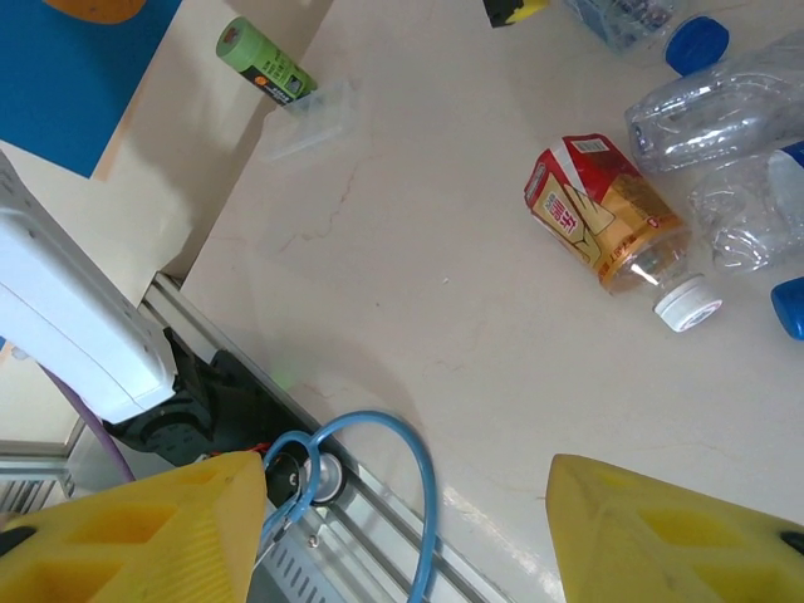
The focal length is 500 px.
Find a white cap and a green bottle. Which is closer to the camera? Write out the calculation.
White cap: at (691, 302), depth ≈ 26.2 cm
Green bottle: at (244, 49), depth ≈ 51.2 cm
Compare the depths: 26.2 < 51.2
Closer: white cap
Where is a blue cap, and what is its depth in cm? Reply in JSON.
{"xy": [699, 43], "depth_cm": 30.2}
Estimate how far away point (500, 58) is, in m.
0.438
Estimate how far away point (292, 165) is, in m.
0.570
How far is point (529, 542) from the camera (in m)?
0.312
